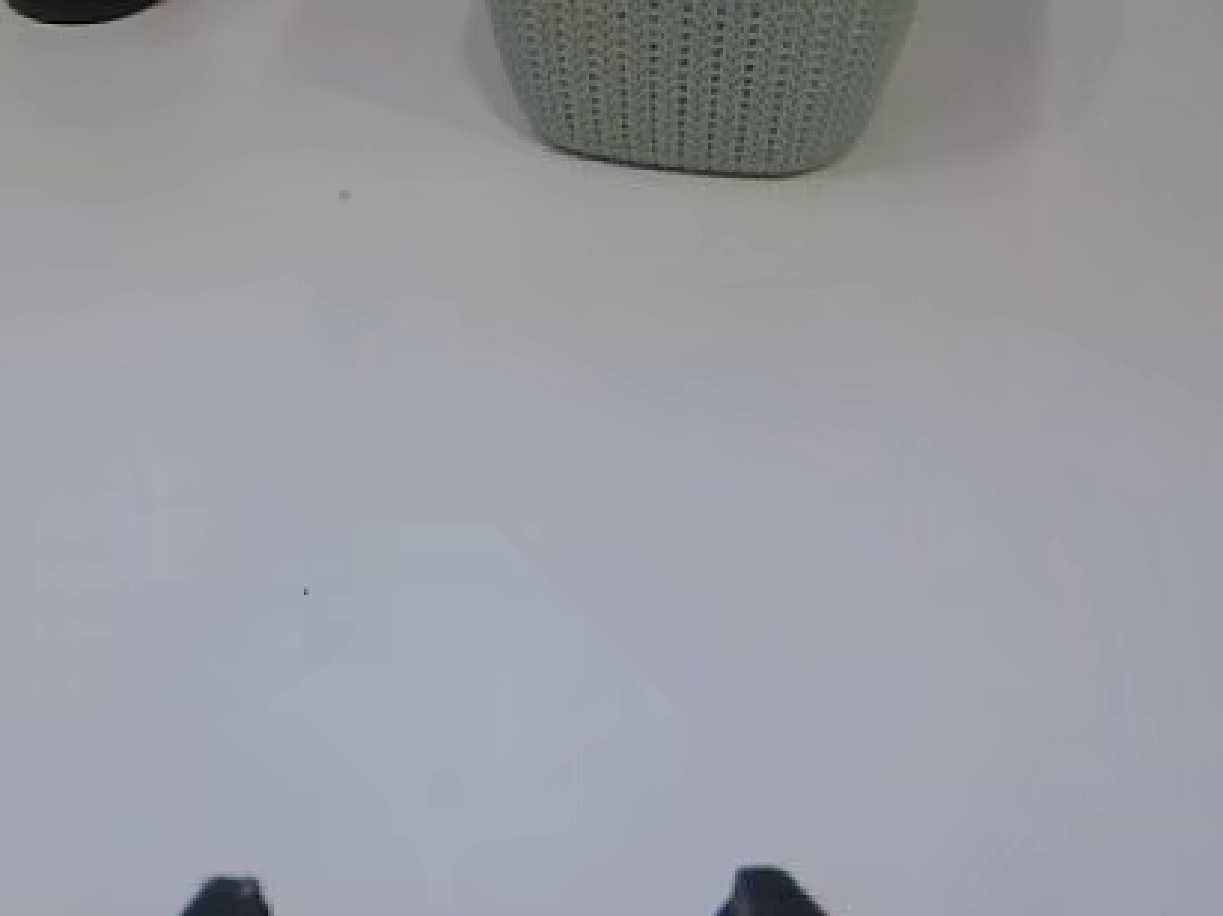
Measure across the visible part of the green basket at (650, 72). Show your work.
Real size ≈ 13.0 cm
Edges: (504, 63), (891, 63)
Size in pixels = 891 − 504 = 387 px
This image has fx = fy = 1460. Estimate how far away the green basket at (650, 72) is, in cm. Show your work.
Depth = focal length × real size / size in pixels = 1460 × 13.0 / 387 = 49.0 cm
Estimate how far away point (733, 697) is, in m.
0.380
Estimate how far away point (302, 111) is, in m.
0.556
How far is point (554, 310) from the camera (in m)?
0.478
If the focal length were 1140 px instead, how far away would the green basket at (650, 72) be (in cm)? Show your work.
Depth = focal length × real size / size in pixels = 1140 × 13.0 / 387 = 38.3 cm
